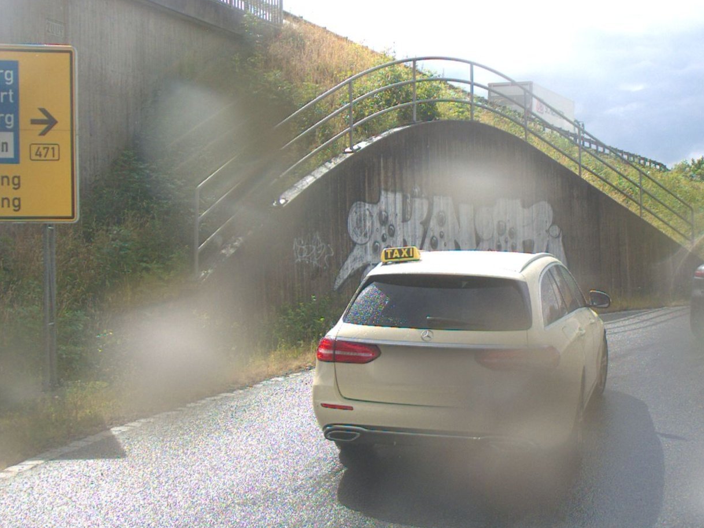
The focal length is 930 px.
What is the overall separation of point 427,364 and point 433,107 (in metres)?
13.4

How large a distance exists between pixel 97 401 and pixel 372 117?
955 centimetres

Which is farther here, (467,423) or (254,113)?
(254,113)

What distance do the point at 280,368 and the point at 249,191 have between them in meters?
4.88

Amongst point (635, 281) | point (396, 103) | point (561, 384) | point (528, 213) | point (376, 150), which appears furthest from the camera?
point (635, 281)

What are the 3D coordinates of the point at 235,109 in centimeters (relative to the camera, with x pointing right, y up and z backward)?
(-216, 274, -1756)

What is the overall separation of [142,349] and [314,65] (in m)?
10.1

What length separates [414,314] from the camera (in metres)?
5.89

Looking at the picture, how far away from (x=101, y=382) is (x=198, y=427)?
106 inches

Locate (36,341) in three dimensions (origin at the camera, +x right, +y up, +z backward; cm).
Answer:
(-390, -92, -1196)

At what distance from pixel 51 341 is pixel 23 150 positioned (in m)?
3.02

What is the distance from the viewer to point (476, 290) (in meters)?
5.87

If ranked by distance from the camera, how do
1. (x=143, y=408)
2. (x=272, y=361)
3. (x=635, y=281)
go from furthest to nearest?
(x=635, y=281) > (x=272, y=361) > (x=143, y=408)

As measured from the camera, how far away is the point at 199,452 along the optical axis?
7.27 meters

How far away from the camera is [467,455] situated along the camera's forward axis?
572cm

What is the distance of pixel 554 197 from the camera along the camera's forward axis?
20545mm

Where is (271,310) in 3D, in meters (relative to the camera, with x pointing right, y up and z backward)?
(-1.21, -0.68, -14.33)

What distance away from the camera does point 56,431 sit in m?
8.12

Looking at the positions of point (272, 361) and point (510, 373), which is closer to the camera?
point (510, 373)

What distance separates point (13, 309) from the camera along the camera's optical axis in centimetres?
1340

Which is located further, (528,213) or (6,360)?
(528,213)

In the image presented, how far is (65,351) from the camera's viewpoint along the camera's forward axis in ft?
39.4

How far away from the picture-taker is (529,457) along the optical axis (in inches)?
221
